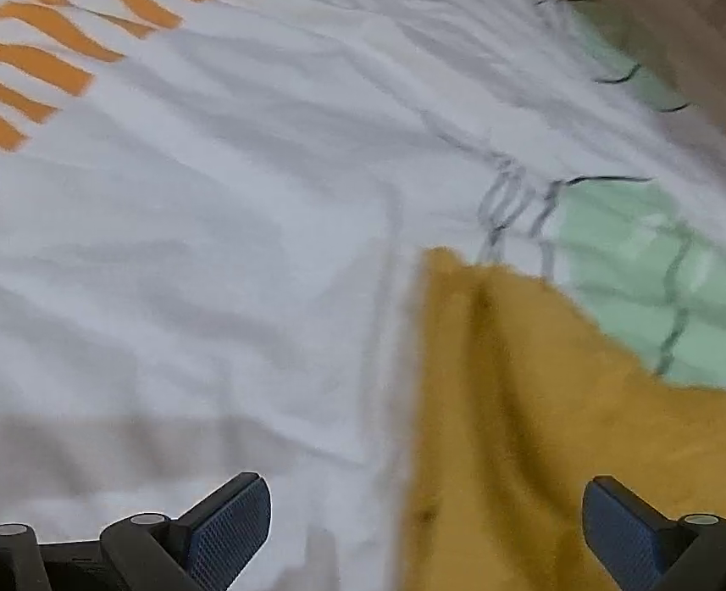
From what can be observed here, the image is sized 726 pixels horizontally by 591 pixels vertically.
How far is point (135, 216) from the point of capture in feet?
0.835

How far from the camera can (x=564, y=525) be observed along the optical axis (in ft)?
0.854

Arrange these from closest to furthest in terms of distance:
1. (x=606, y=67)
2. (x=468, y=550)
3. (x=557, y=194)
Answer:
(x=468, y=550)
(x=557, y=194)
(x=606, y=67)

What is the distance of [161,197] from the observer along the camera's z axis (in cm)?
26.7

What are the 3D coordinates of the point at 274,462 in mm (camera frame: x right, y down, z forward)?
(-33, 60, 221)

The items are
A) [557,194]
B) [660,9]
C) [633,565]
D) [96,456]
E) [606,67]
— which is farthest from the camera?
[660,9]

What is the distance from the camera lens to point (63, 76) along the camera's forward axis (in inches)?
11.04

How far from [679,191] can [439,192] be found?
334 millimetres

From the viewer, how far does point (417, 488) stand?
242 millimetres

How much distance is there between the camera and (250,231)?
0.280m

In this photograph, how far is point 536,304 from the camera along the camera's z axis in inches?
13.78

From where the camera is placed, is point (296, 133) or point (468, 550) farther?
point (296, 133)

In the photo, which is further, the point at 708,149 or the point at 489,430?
the point at 708,149

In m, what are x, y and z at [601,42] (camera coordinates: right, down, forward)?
(0.312, -0.346, 0.754)

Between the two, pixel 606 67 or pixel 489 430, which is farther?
pixel 606 67

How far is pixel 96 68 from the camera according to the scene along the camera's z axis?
0.294 m

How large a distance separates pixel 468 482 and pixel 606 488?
0.456 feet

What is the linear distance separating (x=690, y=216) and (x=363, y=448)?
45.4cm

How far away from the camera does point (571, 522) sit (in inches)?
10.30

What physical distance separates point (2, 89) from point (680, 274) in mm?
494

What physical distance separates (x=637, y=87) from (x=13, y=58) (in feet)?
2.322

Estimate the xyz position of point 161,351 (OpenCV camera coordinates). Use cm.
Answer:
(-7.5, 2.0, 22.4)

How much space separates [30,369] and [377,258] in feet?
0.572
